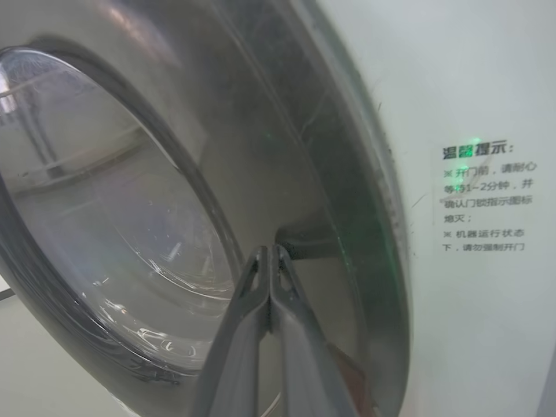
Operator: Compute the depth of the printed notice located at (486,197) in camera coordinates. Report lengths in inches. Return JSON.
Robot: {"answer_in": 4.1}
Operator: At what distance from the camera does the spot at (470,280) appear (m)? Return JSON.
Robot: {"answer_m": 0.119}
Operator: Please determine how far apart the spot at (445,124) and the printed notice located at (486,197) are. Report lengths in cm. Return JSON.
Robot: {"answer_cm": 3.1}
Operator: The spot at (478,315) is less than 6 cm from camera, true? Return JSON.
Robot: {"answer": false}
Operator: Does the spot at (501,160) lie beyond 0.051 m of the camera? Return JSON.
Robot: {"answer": true}
